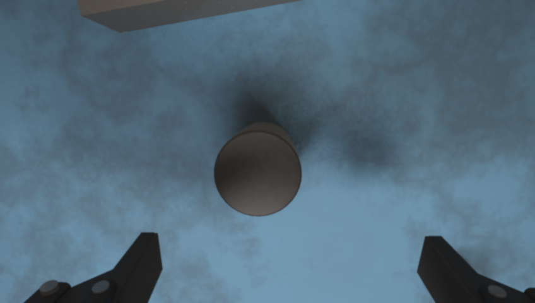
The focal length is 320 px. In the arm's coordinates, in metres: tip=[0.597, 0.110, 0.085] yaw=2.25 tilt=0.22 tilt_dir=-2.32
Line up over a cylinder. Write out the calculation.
Cylinder: at (258, 170)
Where the gripper would land: (286, 202)
Error right in the image ≈ -0.014 m
Error up in the image ≈ 0.031 m
Image right, in the arm's axes = (cos(yaw), sin(yaw)) = (cos(2.25), sin(2.25)) = (-0.628, 0.778)
Image up, in the arm's axes = (-sin(yaw), cos(yaw)) = (-0.778, -0.628)
Move = error right × image right + error up × image up = -0.014 × (-0.628, 0.778) + 0.031 × (-0.778, -0.628) = (-0.015, -0.030) m
New position = tip + move = (0.597, 0.110) + (-0.015, -0.030) = (0.582, 0.080) m
Length of the move = √((-0.015)² + (-0.030)²) = 0.034 m
Lined up already (within 0.02 m)? 0.034 ≥ 0.02, so no
